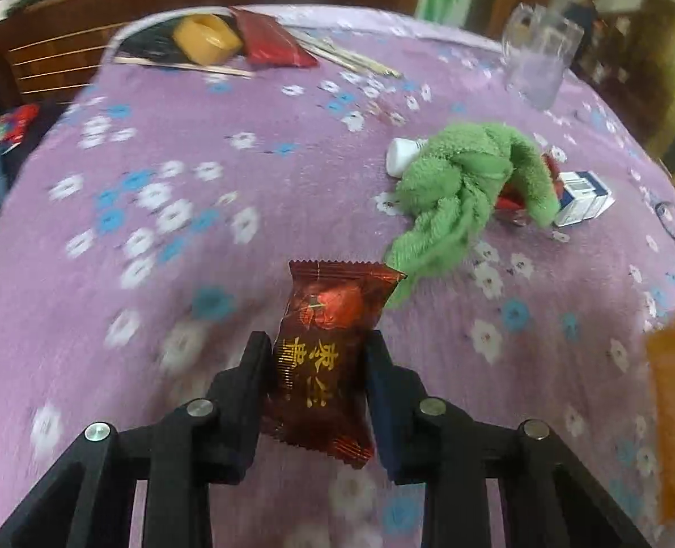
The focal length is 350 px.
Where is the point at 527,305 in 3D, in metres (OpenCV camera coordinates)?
(0.129, 0.023, 0.211)

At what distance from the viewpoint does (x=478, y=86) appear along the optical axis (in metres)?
0.409

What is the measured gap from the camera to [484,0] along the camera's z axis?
662mm

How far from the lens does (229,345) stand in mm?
169

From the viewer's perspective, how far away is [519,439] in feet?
0.225

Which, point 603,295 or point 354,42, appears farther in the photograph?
point 354,42

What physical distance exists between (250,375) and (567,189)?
28.7 cm

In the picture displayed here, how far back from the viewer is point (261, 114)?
0.286m

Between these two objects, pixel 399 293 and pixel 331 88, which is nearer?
pixel 399 293

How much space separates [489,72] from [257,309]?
52.1 cm

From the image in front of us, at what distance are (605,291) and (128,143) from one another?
1.393ft

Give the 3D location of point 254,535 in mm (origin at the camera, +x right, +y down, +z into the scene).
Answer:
(-35, 118, 120)

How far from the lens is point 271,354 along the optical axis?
11.6 cm

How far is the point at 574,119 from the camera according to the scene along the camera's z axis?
16.95 inches

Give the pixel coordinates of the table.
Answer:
[149, 303]

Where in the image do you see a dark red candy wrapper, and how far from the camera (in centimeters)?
[328,354], 10.8 centimeters

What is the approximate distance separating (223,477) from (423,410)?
0.164 ft

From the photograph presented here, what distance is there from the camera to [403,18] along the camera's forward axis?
0.497m
